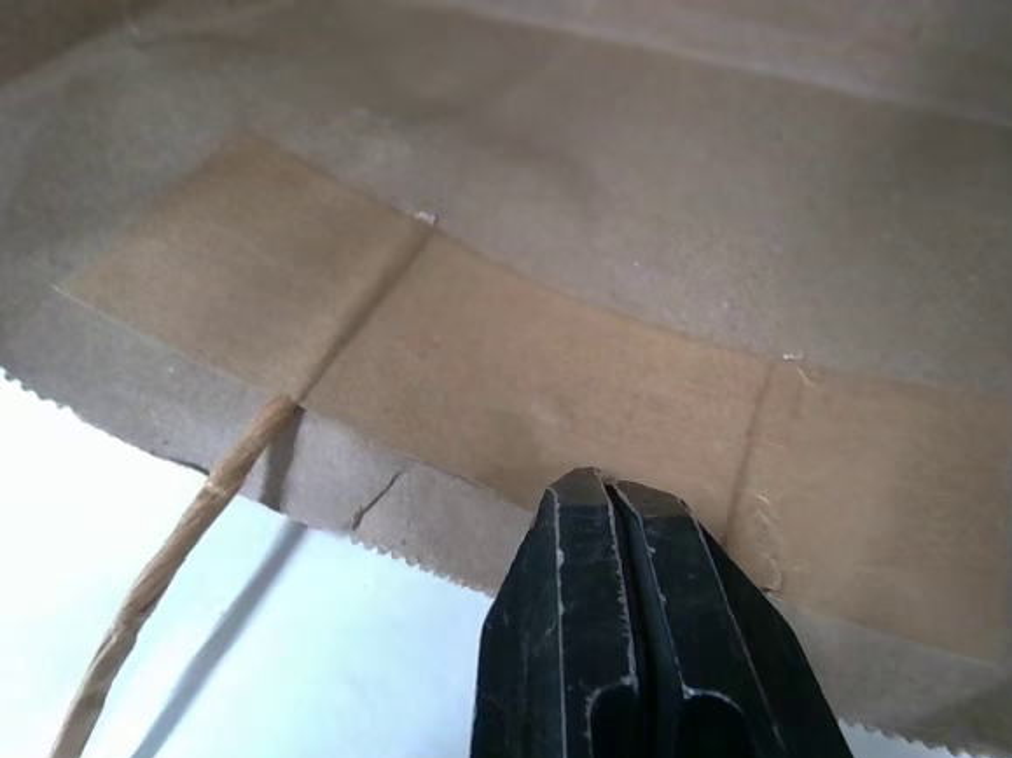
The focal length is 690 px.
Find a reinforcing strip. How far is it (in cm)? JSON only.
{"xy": [526, 393], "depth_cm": 11.5}
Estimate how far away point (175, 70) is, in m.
0.14
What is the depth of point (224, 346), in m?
0.11
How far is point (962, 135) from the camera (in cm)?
13.9
